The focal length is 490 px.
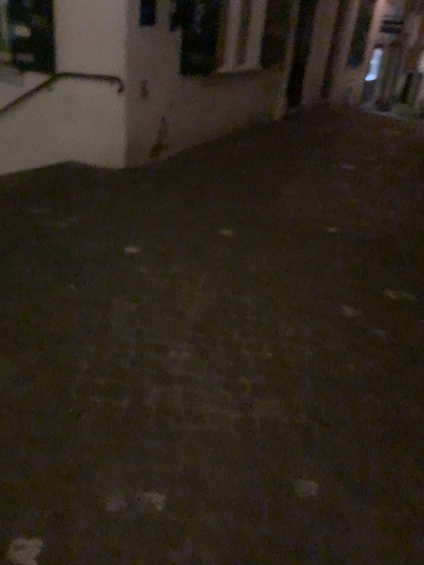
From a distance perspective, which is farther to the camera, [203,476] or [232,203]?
[232,203]

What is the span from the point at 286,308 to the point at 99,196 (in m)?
2.18

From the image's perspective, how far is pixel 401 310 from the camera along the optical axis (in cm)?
298

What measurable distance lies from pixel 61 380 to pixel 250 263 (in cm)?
161

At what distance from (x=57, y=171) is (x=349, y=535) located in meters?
4.28

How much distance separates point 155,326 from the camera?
2511mm

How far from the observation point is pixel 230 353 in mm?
2372

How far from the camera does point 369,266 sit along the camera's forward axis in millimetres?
3523

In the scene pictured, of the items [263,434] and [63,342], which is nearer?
[263,434]

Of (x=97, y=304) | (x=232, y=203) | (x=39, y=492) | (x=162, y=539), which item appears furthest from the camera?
(x=232, y=203)

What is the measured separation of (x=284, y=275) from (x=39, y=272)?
1.54m

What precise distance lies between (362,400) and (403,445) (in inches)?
10.5

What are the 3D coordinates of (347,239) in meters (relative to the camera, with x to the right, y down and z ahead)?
(1.10, -0.35, 3.96)

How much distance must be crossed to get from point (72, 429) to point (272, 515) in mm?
792

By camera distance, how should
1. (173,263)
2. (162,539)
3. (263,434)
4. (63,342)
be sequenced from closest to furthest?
(162,539), (263,434), (63,342), (173,263)

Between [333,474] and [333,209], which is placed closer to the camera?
[333,474]

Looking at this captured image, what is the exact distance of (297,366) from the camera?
233 cm

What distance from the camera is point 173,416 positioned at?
1950 mm

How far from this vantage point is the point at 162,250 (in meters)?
3.34

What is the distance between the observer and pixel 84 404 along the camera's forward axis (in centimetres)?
196

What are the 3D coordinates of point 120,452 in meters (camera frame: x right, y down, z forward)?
(-0.33, 0.61, 1.76)

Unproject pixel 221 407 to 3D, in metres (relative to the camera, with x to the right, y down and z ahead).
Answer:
(0.04, 0.52, 2.02)

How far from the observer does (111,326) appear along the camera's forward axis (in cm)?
247
